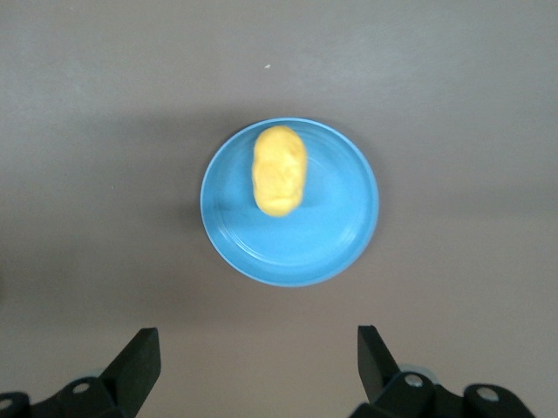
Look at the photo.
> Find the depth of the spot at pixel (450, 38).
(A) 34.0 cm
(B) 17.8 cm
(A)
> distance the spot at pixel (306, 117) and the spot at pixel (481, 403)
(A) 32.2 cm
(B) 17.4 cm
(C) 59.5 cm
(A)
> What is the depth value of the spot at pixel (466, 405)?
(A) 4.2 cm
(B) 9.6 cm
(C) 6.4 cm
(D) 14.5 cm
(B)
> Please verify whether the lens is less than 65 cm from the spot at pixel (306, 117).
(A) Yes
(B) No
(A)
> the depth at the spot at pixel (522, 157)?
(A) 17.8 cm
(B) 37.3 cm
(B)
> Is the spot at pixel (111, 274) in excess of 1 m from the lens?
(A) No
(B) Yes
(A)
